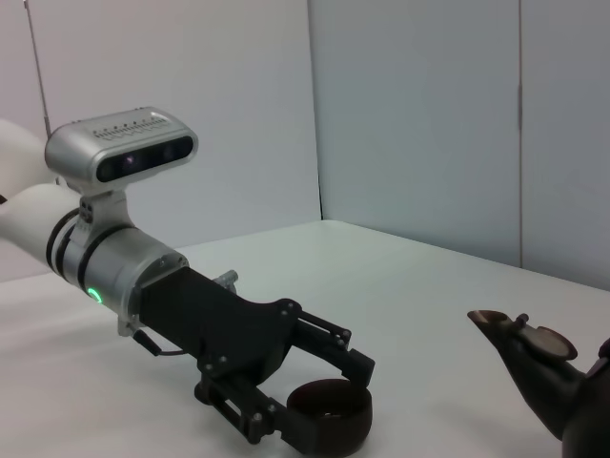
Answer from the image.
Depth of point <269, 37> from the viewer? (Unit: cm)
~87.9 cm.
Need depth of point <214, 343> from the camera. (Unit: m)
~0.327 m.
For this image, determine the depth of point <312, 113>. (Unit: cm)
~94.2 cm.
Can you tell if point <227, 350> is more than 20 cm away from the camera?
Yep.
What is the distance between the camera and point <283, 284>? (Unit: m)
~0.656 m.
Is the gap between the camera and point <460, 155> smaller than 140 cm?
Yep.
